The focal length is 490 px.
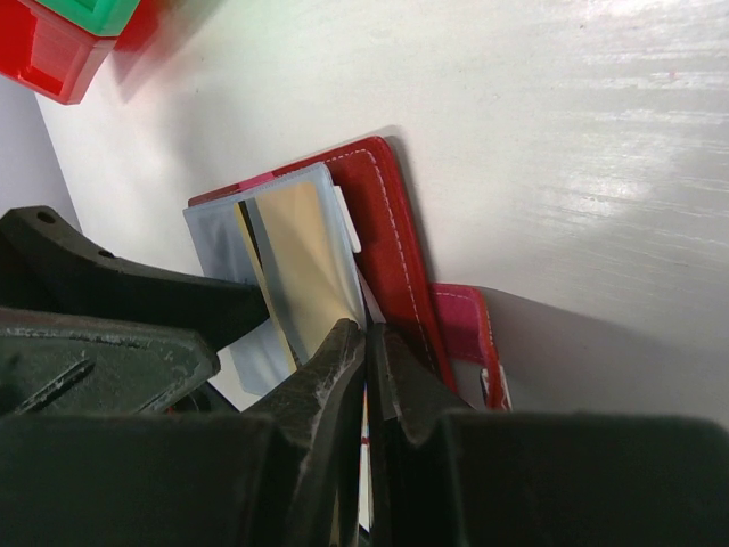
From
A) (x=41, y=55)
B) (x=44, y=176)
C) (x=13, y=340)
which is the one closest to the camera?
(x=13, y=340)

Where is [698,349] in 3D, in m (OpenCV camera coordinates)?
(0.059, 0.013, 0.084)

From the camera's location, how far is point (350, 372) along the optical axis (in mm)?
102

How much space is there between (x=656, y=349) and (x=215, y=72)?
0.179 meters

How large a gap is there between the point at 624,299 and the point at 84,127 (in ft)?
1.442

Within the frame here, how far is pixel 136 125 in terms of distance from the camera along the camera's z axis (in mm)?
295

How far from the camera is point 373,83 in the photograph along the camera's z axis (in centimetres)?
12.7

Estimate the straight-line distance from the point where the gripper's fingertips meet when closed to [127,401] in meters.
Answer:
0.078

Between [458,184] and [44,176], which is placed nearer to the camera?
[458,184]

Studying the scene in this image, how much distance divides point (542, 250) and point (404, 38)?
5.8 cm

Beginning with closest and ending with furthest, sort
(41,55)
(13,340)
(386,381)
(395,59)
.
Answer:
(386,381) < (395,59) < (13,340) < (41,55)

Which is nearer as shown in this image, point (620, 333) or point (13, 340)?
point (620, 333)

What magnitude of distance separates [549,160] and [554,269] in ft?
0.075

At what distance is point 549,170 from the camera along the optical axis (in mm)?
96

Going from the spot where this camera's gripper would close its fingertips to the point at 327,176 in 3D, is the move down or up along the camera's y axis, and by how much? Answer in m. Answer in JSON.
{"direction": "up", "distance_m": 0.045}

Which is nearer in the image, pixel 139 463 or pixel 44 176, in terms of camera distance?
pixel 139 463

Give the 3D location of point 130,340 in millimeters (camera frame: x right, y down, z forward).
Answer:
(-70, 20, 149)

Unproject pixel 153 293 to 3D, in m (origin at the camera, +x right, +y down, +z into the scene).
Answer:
(-0.087, 0.008, 0.204)

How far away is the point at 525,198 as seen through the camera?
0.102 meters

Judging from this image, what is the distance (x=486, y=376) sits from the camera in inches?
4.73

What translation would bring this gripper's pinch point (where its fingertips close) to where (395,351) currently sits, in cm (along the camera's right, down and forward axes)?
(0.6, 0.0, -3.9)

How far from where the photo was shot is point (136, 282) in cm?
20.4

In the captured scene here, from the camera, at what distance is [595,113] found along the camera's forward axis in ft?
0.280

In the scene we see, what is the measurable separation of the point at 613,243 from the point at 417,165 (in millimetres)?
52

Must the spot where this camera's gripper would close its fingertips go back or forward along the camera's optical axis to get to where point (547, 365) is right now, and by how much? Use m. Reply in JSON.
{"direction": "back", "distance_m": 0.038}

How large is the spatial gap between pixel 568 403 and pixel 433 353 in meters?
0.036

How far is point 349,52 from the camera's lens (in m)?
0.130
